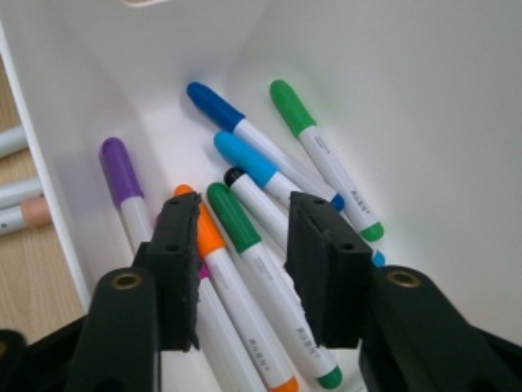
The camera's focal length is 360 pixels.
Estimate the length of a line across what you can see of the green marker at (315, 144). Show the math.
Actual size ≈ 13.2 cm
Opposite edges: (275, 82), (376, 239)
Size in pixels = √((376 − 275)² + (239 − 82)²) = 187 px
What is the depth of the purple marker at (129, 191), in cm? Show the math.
Actual size ≈ 1.6 cm
Opposite edges: (114, 197), (139, 188)
Size in pixels = √((139 − 114)² + (197 − 188)²) = 27 px
Distance from the camera = focal length × actual size / size in pixels = 360 × 1.6 / 27 = 21.3 cm
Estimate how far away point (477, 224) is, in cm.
18.5
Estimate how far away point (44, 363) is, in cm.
6.3
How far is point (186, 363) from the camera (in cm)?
19.9
